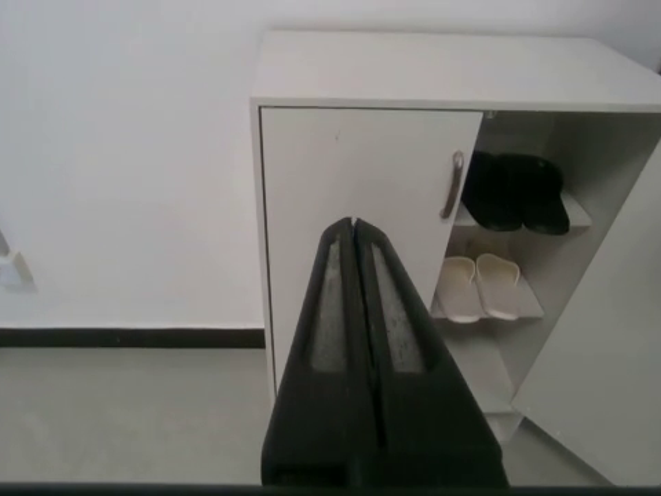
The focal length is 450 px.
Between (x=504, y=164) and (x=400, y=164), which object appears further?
(x=504, y=164)

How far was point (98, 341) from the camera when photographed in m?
1.147

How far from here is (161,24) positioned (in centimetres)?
71.3

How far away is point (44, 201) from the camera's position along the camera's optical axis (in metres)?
0.897

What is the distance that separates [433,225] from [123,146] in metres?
0.588

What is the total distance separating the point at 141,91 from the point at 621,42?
2.685 ft

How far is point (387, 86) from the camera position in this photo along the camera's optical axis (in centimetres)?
53.4

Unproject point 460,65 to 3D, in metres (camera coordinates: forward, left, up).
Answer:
(0.610, -0.172, 0.242)

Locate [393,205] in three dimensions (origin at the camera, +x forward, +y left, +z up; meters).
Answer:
(0.598, -0.081, 0.055)

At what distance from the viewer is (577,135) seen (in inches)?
30.86

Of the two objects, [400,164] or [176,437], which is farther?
[176,437]

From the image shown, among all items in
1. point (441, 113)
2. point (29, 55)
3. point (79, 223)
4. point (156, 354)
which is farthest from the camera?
point (156, 354)

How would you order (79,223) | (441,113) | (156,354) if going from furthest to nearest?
(156,354)
(79,223)
(441,113)

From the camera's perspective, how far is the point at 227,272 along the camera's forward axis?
1039 millimetres

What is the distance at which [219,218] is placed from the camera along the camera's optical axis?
945 mm

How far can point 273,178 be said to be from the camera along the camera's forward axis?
1.811ft

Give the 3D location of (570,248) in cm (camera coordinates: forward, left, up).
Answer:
(79.6, -41.5, -0.1)

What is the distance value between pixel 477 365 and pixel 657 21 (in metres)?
0.728

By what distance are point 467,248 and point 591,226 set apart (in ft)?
0.916

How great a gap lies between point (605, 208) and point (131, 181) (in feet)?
2.735

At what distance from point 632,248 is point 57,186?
1006mm

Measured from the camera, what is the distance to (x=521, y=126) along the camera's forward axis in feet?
2.839

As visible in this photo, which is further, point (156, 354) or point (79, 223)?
point (156, 354)
